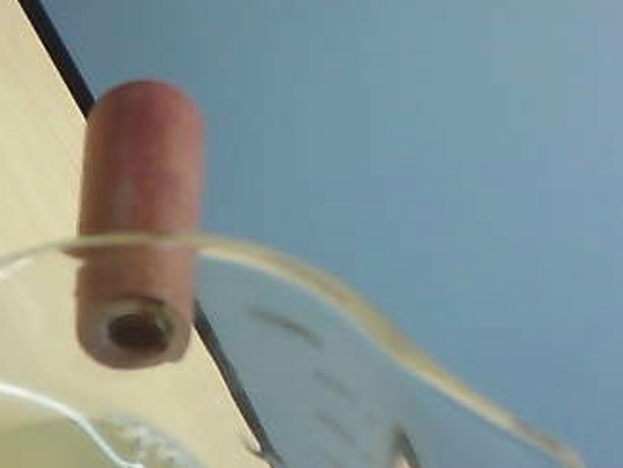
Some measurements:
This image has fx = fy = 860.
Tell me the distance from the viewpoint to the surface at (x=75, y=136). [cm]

54.2 centimeters from the camera.

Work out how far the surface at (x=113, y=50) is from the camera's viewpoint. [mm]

Its depth is about 1729 millimeters.

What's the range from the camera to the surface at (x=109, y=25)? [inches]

67.5 inches, roughly.

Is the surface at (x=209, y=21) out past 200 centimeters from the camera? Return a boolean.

false

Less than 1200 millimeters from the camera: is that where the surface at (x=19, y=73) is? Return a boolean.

true

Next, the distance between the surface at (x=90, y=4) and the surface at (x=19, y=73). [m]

About 1.276 meters apart.

